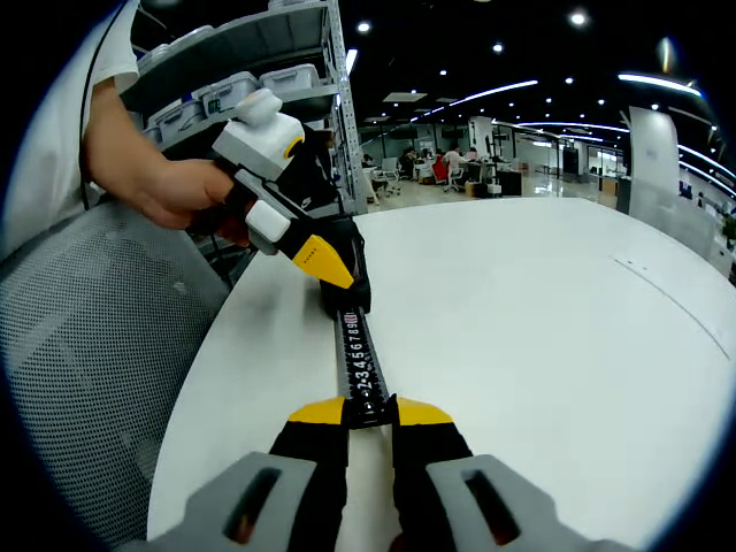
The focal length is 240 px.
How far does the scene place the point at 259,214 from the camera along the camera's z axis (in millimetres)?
167

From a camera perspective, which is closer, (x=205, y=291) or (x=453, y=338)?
(x=453, y=338)

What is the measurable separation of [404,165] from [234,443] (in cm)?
640.2

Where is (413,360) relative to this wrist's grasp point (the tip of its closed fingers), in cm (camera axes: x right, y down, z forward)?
(2.6, -0.6, 4.4)

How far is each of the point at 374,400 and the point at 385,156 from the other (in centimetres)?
635.0

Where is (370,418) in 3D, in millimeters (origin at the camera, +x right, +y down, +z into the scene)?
(-1, 67, 108)

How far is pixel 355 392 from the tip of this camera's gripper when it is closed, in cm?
1.3

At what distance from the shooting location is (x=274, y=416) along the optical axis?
13.7cm

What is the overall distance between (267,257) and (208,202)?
257 mm

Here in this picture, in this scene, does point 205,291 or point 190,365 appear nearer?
point 190,365

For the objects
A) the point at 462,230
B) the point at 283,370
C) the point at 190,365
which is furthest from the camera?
the point at 462,230

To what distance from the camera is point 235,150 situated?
0.530ft

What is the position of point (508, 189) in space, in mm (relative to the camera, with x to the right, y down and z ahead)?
(2598, -1803, 3859)

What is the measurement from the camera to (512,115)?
4495 millimetres

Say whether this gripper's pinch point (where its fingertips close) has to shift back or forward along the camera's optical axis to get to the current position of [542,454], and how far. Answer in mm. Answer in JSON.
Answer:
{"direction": "back", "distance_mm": 41}

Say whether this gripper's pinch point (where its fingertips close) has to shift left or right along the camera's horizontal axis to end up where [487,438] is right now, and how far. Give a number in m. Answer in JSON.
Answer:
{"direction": "right", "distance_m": 0.060}

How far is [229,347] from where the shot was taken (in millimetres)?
204

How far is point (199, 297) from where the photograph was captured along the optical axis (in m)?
0.256

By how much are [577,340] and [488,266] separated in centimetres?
15.2

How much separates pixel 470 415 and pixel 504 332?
8.4 cm

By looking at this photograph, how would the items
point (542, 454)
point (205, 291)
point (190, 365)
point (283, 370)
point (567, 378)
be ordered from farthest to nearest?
1. point (205, 291)
2. point (190, 365)
3. point (283, 370)
4. point (567, 378)
5. point (542, 454)

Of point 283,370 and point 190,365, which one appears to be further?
point 190,365

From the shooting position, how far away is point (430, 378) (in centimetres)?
15.3

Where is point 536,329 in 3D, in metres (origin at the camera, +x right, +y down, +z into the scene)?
(0.140, 0.039, 0.171)

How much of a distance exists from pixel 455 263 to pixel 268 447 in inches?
10.94

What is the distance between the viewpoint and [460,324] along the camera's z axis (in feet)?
0.642

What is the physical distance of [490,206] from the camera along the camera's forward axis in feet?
1.793
